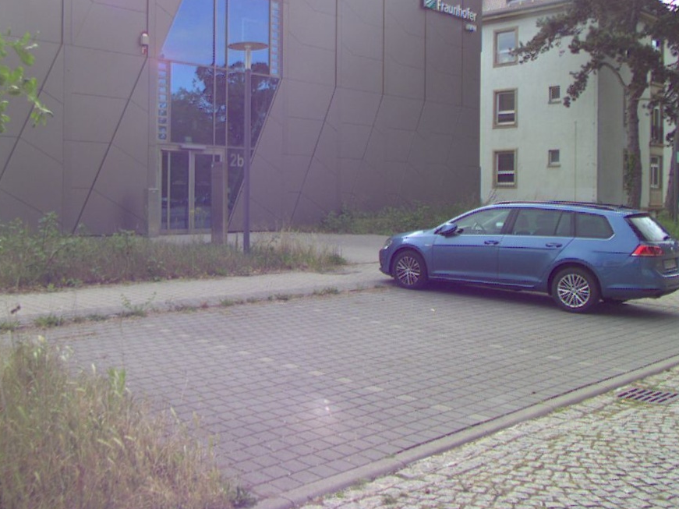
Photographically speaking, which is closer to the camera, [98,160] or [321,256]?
[321,256]

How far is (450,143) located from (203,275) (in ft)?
70.8

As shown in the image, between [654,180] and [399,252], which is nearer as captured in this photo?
[399,252]

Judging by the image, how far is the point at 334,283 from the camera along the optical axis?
12.9 meters

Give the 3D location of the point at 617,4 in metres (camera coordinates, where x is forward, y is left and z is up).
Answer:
(44.58, -14.90, 13.20)

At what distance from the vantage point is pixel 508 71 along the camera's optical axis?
4693 cm

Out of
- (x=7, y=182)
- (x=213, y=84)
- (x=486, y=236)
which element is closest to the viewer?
(x=486, y=236)

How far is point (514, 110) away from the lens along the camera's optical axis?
154ft

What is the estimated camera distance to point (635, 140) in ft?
131

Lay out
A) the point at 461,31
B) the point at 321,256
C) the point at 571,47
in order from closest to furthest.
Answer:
the point at 321,256, the point at 461,31, the point at 571,47

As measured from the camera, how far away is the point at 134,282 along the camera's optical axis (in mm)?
11810

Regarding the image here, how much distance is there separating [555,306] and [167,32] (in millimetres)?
14165

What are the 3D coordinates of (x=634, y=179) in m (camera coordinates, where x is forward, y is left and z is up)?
(40.39, -13.99, 3.58)

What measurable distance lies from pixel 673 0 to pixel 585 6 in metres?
3.79

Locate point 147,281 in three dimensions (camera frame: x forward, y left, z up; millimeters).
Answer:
(12111, 3058, -424)

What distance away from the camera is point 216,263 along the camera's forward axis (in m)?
13.6

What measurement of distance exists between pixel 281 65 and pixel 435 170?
947 cm

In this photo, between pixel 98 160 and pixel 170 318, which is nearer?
pixel 170 318

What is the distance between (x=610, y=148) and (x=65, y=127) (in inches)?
1327

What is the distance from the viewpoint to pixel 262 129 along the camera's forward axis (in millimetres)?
24614

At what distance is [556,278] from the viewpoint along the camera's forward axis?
476 inches

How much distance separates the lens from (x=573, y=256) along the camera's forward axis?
1153 centimetres

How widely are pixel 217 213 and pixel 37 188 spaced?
4.62m
